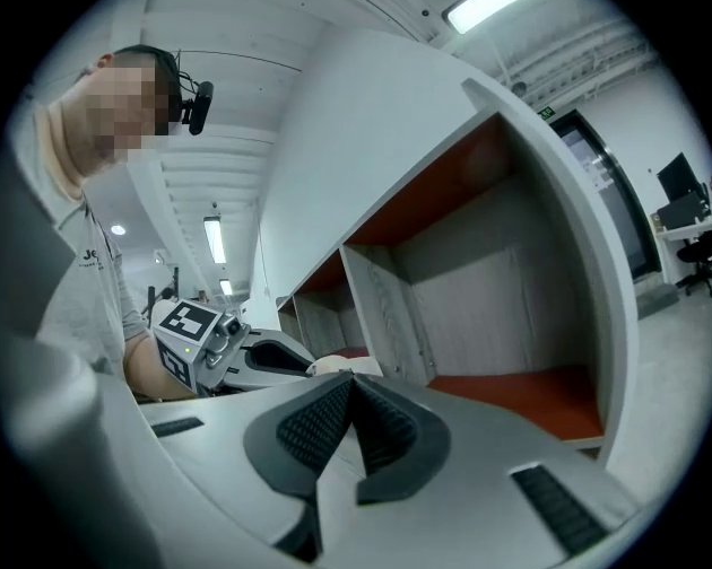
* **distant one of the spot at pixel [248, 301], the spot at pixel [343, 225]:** spot at pixel [248, 301]
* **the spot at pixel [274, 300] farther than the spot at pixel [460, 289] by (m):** 1.219
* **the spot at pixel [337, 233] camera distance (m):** 0.535
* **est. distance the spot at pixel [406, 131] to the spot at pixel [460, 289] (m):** 0.342
